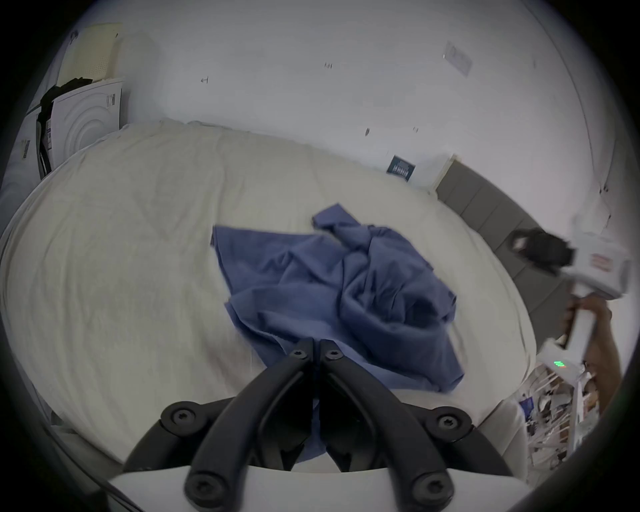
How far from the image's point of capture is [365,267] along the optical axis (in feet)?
0.865

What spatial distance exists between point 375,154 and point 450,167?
0.513m

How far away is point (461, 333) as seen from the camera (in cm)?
29.4

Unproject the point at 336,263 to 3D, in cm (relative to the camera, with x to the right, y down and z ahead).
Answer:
(2.4, 1.0, 27.6)

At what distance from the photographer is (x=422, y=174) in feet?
3.627

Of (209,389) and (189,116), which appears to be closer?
(209,389)

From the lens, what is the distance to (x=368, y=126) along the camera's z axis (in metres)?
0.899

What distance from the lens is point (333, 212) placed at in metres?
0.353

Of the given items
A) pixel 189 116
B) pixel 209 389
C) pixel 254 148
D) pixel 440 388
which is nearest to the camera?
pixel 209 389

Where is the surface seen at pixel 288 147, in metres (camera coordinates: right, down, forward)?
(-0.134, -0.455, 0.702)

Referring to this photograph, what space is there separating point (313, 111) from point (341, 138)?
0.738 feet

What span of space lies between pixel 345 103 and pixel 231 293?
1086mm

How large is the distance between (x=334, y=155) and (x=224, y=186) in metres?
0.688

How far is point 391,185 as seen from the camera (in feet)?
2.570

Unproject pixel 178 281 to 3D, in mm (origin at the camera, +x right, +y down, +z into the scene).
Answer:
(-167, 29, 183)

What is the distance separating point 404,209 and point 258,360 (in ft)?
2.000

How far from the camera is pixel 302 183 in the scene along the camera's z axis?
0.460 m

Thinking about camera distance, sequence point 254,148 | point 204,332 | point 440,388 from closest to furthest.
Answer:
point 204,332 → point 440,388 → point 254,148

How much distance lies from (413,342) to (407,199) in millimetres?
669

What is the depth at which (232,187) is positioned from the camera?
0.342m

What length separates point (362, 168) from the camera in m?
0.839

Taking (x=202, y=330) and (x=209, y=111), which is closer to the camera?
(x=202, y=330)

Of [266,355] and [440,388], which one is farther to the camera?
[440,388]
